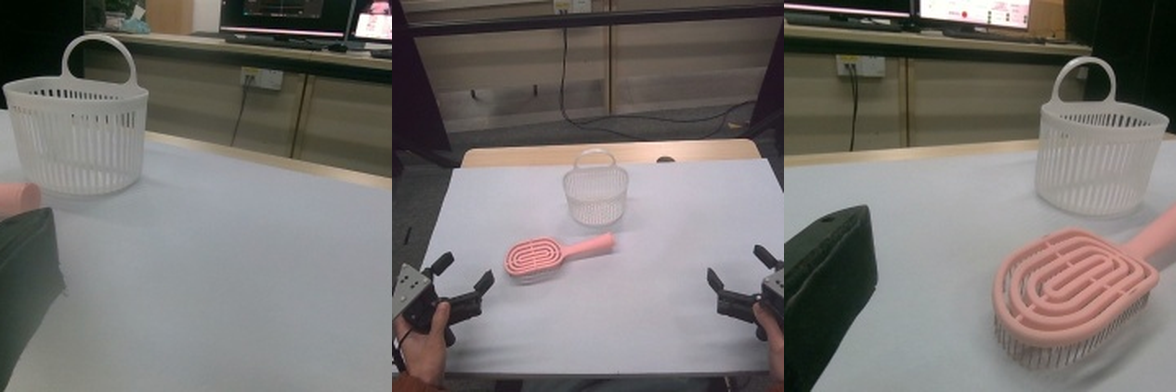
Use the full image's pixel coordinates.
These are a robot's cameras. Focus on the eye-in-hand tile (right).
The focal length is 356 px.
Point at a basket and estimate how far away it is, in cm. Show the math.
Location: (1100, 154)
Edge pixels: (1040, 120), (1155, 159)
Apparent size = √((1155 - 1040)² + (159 - 120)²) = 121 px
Actual size ≈ 11.9 cm
Distance = focal length · actual size / apparent size = 356 · 11.9 / 121 = 35.0 cm
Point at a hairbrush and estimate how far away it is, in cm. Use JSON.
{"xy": [1075, 283], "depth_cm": 21.1}
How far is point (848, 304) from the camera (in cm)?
7.7
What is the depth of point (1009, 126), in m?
1.812
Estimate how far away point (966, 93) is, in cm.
160.5
